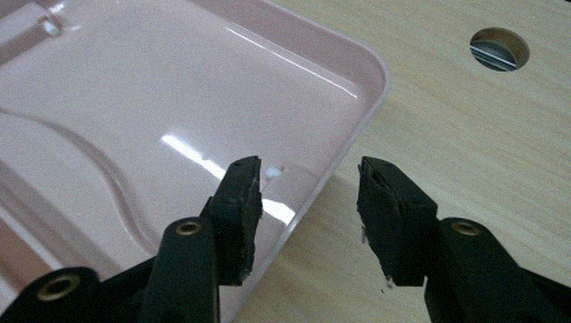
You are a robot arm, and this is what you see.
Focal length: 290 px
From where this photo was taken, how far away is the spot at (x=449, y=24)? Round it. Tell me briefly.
That's 28 centimetres.
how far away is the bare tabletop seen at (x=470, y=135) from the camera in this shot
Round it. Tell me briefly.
It's about 24 centimetres away.
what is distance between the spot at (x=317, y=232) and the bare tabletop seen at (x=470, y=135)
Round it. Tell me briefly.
15 centimetres or so.
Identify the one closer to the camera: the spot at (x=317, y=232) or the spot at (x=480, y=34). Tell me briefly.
The spot at (x=317, y=232), by the look of it.
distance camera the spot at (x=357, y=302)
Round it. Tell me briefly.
Close to 20 centimetres.
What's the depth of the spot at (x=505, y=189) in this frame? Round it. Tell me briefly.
The camera is 22 centimetres from the spot at (x=505, y=189).
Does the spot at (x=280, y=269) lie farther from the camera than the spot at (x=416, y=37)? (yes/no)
No.
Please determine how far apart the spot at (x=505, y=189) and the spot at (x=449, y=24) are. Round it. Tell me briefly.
They're about 16 centimetres apart.
